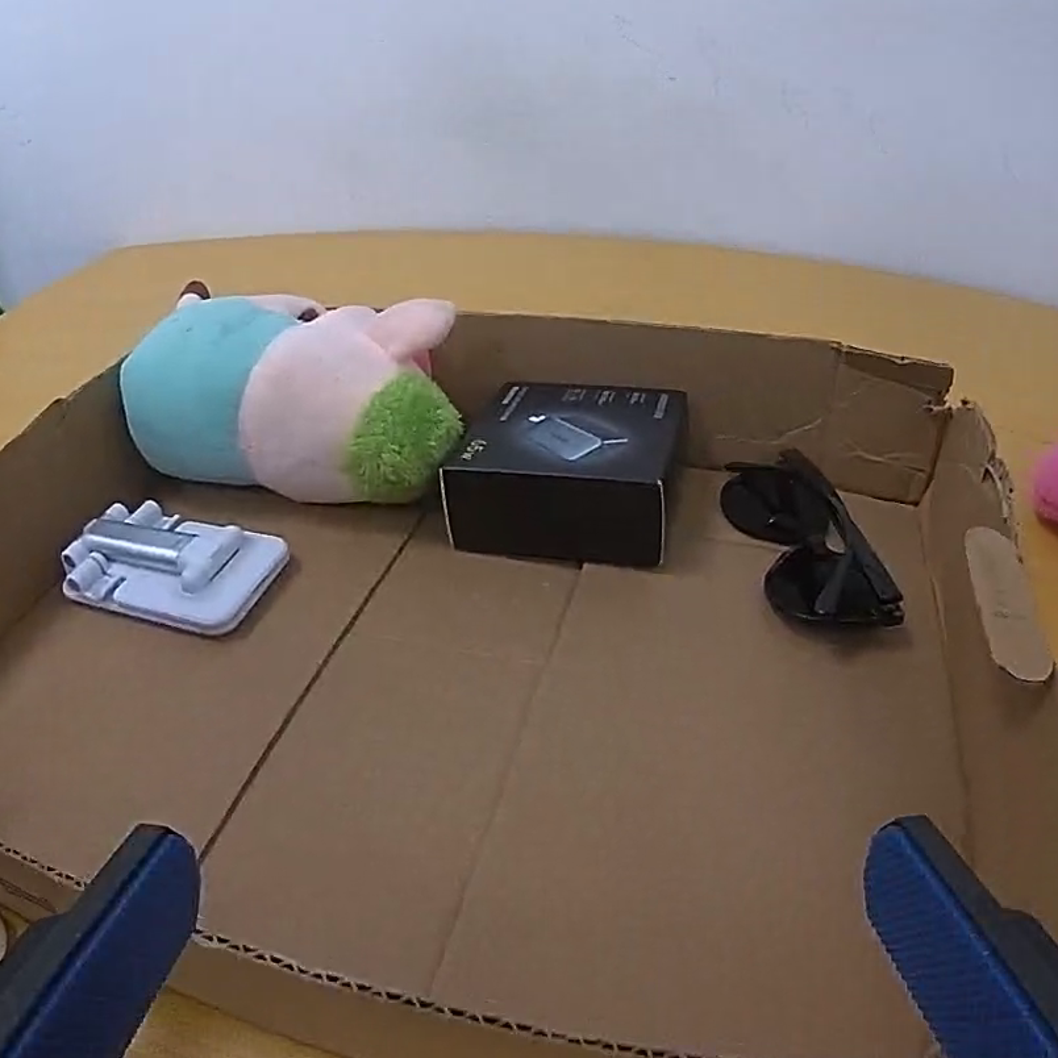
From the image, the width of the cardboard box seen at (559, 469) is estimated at 10.1 cm.
